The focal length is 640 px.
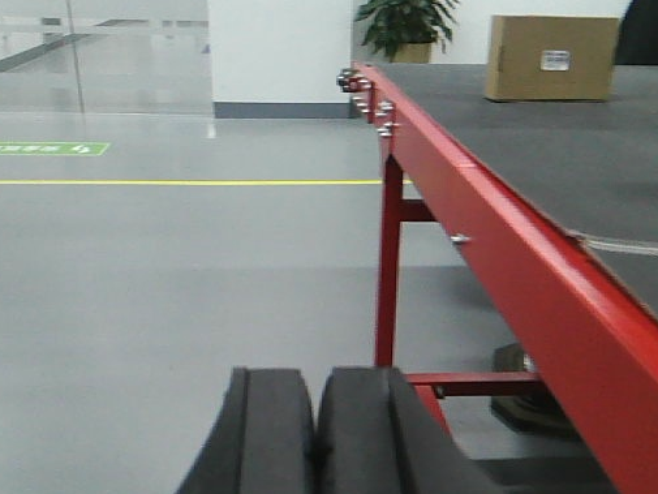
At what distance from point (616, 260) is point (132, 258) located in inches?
75.39

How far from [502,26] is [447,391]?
77.3 cm

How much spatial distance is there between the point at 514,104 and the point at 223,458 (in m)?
1.205

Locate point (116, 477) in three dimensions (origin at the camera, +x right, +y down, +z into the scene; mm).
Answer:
(-430, 468, 1313)

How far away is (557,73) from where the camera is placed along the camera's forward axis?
48.93 inches

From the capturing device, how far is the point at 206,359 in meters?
1.693

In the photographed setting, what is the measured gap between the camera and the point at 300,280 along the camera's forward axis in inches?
83.19

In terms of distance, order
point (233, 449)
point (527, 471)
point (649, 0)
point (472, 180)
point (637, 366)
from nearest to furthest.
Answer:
1. point (233, 449)
2. point (637, 366)
3. point (472, 180)
4. point (527, 471)
5. point (649, 0)

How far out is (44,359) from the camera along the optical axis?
1.673 metres

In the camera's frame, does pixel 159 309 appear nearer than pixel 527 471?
No

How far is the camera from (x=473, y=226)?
2.470 feet

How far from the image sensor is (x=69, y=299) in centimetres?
195.7

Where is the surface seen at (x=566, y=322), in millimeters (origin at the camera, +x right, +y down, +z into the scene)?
(187, 60, 517)

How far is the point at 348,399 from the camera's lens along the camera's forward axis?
0.112 m

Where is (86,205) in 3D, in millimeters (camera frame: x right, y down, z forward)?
(-1012, -175, 2682)

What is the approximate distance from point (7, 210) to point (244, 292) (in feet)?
4.031

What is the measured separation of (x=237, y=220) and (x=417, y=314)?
3.113 ft

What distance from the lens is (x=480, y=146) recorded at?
0.908 m

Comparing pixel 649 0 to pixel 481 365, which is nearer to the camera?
pixel 481 365

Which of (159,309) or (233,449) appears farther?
(159,309)

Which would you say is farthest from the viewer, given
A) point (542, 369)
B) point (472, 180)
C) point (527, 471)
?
point (527, 471)

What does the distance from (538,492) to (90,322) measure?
1246 mm

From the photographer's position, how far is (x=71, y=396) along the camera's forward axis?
5.037ft
